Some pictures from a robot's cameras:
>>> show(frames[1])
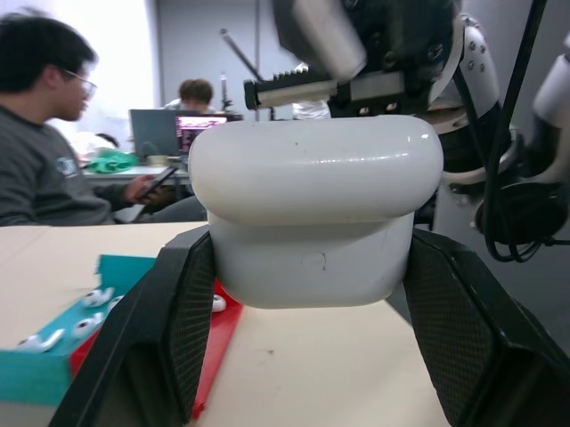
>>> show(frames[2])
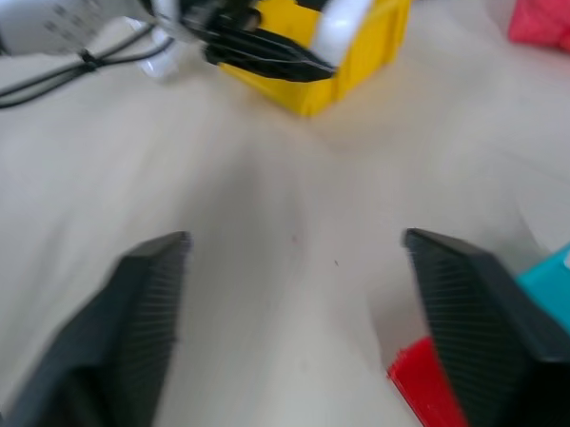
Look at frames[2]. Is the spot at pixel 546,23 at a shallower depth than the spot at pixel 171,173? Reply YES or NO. NO
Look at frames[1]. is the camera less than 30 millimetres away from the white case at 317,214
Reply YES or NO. NO
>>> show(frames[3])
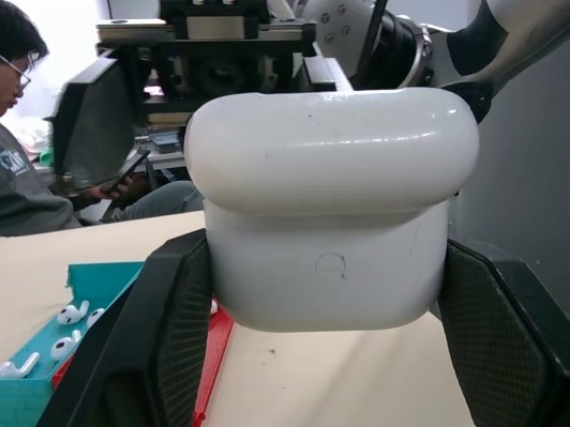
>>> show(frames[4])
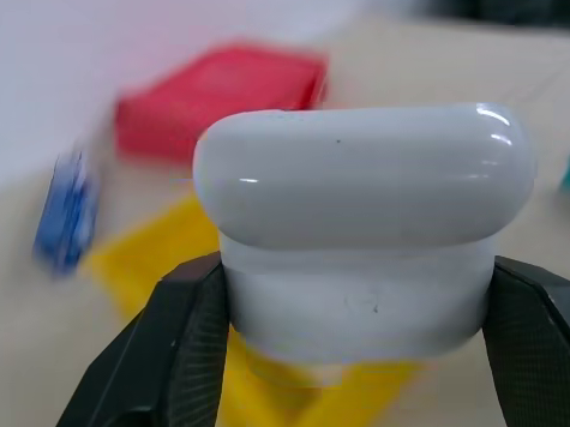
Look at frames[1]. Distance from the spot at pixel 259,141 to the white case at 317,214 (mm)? Just about 20 millimetres.
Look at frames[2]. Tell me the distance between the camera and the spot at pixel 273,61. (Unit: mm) Looks like 222 millimetres.
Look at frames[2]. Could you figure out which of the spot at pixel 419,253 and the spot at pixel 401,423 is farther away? Farther: the spot at pixel 401,423
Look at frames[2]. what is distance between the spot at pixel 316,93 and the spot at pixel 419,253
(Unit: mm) approx 289 millimetres
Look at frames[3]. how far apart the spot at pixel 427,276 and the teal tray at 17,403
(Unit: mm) Roughly 247 millimetres in a straight line.
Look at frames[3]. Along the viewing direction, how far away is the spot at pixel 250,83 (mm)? 145 millimetres, roughly.
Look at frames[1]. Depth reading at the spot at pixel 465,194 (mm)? Its depth is about 318 millimetres.
